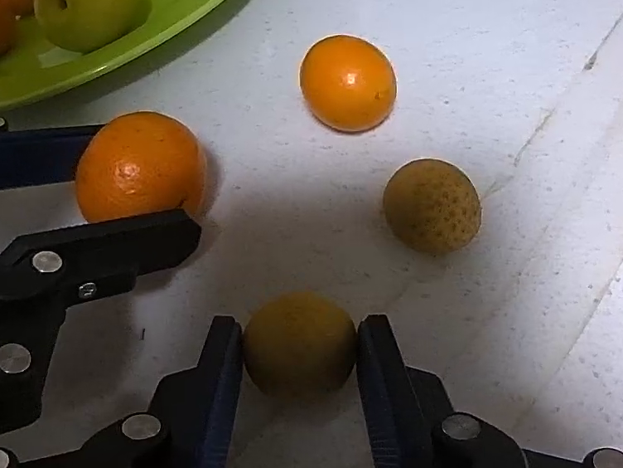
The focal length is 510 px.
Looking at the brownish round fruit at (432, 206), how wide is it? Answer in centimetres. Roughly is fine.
approx. 3cm

